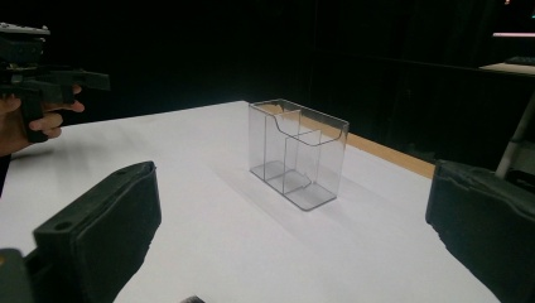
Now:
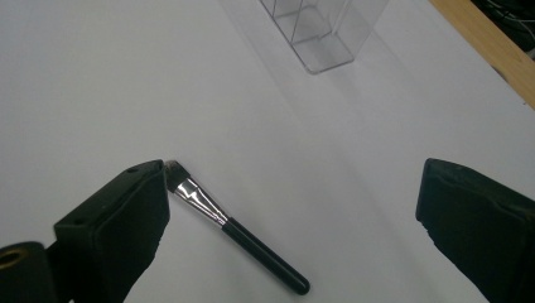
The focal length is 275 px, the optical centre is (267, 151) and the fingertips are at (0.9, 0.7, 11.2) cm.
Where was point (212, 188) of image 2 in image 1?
out of view
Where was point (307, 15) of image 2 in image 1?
[290, 176]
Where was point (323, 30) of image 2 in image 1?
[305, 182]
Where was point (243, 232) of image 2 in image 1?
out of view
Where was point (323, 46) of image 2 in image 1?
[308, 191]
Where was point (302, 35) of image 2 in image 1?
[290, 188]
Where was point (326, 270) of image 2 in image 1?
out of view
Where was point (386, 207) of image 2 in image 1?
out of view
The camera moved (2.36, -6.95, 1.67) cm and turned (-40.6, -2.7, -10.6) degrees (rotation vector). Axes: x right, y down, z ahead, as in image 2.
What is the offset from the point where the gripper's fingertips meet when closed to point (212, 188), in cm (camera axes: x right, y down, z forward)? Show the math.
In image 1: out of view, so can't triangulate
Depth ≈ 21.9 cm
Right of the camera = (x - centre x) · depth / focal length = (212 - 267) · 21.9 / 275 = -4.4 cm
Down from the camera = (y - centre y) · depth / focal length = (188 - 151) · 21.9 / 275 = 2.9 cm
Offset = (right, down, depth) - fingertips = (-4.4, 2.9, 21.9) - (0.9, 0.7, 11.2) = (-5.3, 2.2, 10.7) cm
Between the fingers? no
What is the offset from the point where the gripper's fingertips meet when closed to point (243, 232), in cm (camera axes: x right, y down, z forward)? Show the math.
In image 1: out of view, so can't triangulate
Depth ≈ 20.1 cm
Right of the camera = (x - centre x) · depth / focal length = (243 - 267) · 20.1 / 275 = -1.8 cm
Down from the camera = (y - centre y) · depth / focal length = (232 - 151) · 20.1 / 275 = 5.9 cm
Offset = (right, down, depth) - fingertips = (-1.8, 5.9, 20.1) - (0.9, 0.7, 11.2) = (-2.7, 5.2, 8.9) cm
Between the fingers? no
